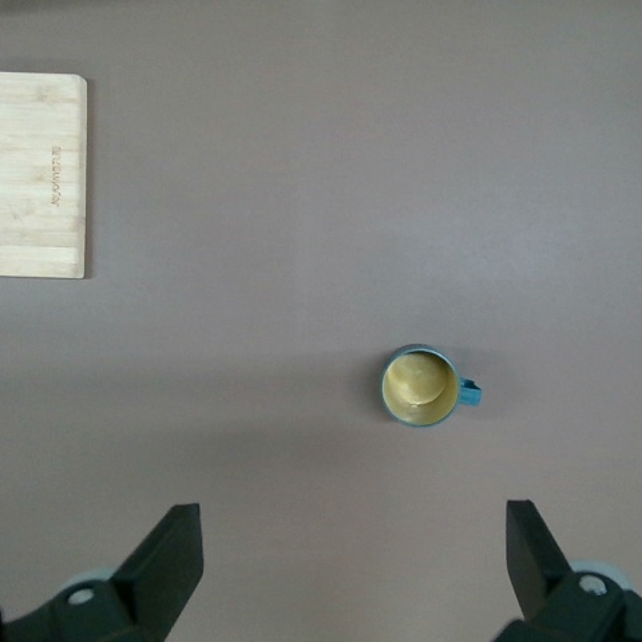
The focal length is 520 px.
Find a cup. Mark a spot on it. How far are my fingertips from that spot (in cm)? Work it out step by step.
Where the fingertips would meet: pixel (354, 511), depth ~ 16.4 cm
Cup: pixel (425, 388), depth ~ 61.7 cm
Forward = object depth - fingertip depth = 61.7 - 16.4 = 45.3 cm
Right of the fingertips ~ 5.5 cm
Down from the fingertips ~ 1.8 cm
Straight-line distance = sqrt(forward**2 + right**2 + down**2) = sqrt(45.3**2 + 5.5**2 + 1.8**2) = 45.7 cm
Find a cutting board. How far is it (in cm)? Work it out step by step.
Position in the image: (20, 121)
Opposite edges: (22, 74), (22, 276)
Span in the image = 276 - 74 = 202 px
Physical span ~ 23.6 cm
Distance from the camera = focal length * physical span / span in the image = 520 * 23.6 / 202 = 60.8 cm
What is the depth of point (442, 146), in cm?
60.6
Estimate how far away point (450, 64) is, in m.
0.600
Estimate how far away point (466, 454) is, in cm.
62.5
